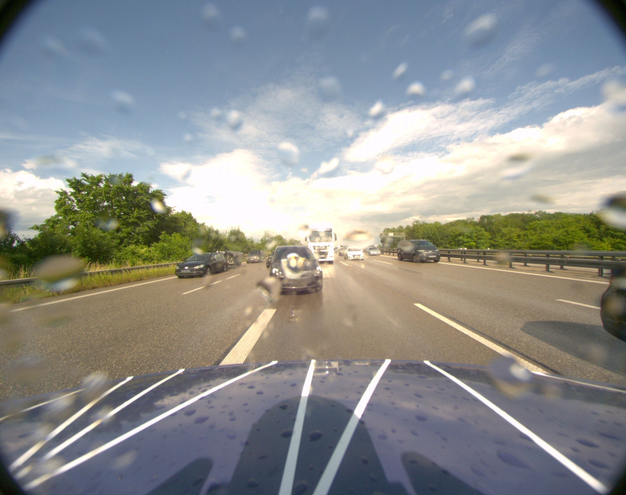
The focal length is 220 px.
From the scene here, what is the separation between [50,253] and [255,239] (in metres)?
42.6

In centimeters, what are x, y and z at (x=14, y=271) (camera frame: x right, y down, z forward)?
(-1369, 96, 1005)

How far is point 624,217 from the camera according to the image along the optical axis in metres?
42.9

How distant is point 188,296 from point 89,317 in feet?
8.63

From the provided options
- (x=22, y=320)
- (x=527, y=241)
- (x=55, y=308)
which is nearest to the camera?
(x=22, y=320)

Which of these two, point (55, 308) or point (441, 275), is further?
point (441, 275)

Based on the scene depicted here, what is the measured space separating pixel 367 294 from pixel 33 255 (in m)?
17.6

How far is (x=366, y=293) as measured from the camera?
7.73 metres

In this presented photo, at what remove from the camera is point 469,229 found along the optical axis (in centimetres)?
6239

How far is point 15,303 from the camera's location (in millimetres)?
7434

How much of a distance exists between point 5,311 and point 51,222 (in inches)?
715

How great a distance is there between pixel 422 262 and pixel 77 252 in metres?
24.4

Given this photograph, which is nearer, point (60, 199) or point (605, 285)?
point (605, 285)

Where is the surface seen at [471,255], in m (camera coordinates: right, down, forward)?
(13.59, 0.46, 18.98)

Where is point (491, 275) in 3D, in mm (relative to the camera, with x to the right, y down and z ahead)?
(8659, 1240, 10737)

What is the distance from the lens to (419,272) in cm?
1256

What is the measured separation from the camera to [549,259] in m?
10.8

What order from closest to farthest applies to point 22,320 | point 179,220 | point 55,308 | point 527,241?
point 22,320 → point 55,308 → point 179,220 → point 527,241

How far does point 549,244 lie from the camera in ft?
151

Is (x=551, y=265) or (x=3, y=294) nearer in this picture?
(x=3, y=294)

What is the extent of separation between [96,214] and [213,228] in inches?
505

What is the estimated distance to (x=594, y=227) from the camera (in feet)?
152

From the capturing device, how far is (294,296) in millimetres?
7285
